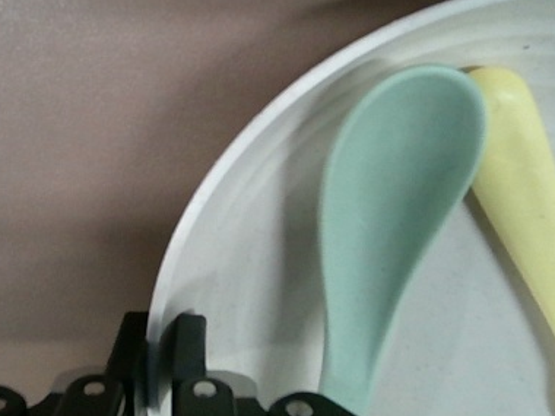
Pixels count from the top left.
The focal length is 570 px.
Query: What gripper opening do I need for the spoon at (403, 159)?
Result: 3.1 cm
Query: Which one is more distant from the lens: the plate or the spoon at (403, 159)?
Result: the plate
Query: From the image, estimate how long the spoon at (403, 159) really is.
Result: 7.9 cm
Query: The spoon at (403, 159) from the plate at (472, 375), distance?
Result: 8.6 cm
